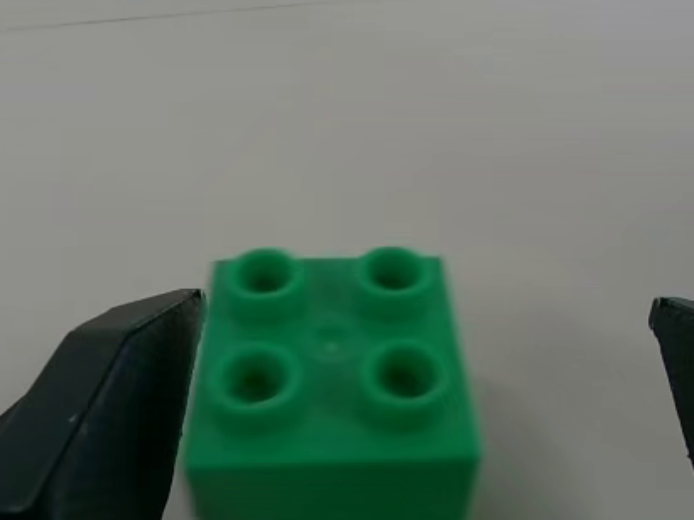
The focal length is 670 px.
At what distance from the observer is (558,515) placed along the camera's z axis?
0.098m

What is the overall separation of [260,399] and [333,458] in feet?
0.039

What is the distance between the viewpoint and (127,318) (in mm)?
85

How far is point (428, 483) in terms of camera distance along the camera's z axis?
0.244 feet

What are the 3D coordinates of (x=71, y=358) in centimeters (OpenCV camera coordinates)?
(-3.0, 1.1, 7.4)

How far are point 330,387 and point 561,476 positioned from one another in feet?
0.153

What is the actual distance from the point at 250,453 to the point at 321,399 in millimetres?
11

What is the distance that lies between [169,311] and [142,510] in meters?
0.026

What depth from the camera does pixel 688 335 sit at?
88mm

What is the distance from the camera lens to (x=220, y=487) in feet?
0.230

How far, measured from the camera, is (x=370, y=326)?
0.277ft

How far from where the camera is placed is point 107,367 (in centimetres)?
7.3

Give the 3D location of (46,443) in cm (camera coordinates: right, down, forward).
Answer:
(-2.8, 1.7, 6.2)

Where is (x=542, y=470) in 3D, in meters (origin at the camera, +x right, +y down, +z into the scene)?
(0.031, 0.033, 0.102)

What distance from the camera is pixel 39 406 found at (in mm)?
67

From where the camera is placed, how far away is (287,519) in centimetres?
7.7

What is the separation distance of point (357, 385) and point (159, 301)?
0.035 meters
